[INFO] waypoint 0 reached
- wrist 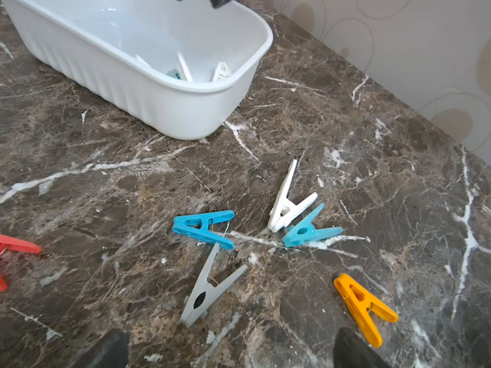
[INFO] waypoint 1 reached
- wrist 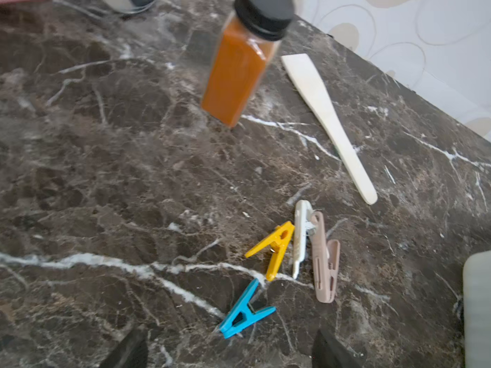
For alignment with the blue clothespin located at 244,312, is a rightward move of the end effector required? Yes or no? Yes.
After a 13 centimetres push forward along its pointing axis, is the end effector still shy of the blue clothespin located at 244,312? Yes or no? No.
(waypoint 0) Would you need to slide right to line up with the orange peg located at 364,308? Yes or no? Yes.
